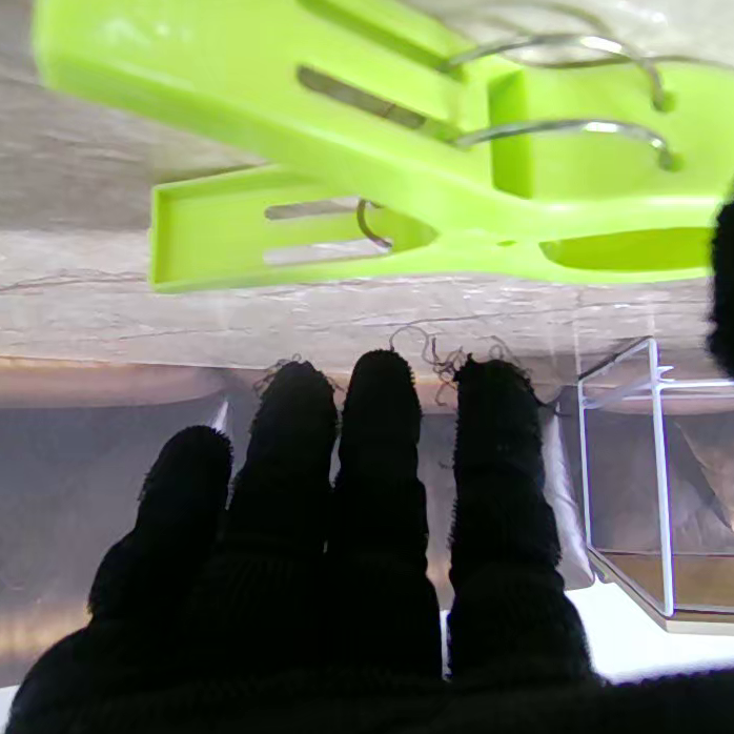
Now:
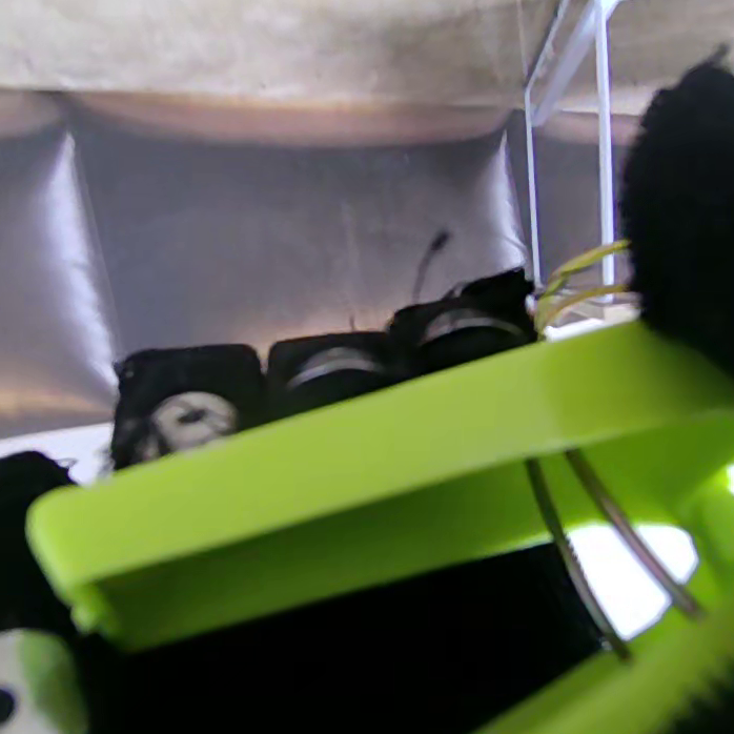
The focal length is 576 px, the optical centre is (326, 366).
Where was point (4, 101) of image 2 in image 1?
[183, 373]
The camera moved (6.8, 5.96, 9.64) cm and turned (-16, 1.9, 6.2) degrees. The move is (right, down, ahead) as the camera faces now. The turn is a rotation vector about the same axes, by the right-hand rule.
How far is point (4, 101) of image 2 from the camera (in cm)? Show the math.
Match in image 1: (183, 373)
Lens distortion: small
With the camera's turn undone = (183, 373) rotated by (16, -1.9, -6.2) degrees = (150, 226)
Shift in x = 150 - 4 = 146 px
Pixels from centre = 150 - 326 = -176 px
Depth = (focal length * move right - pixels from centre * move ahead) / shift = (576 * 6.8 - (-176) * 9.64) / 146 = (3916.8 - (-1696.64)) / 146 = 5613.44 / 146 = 38.4 cm
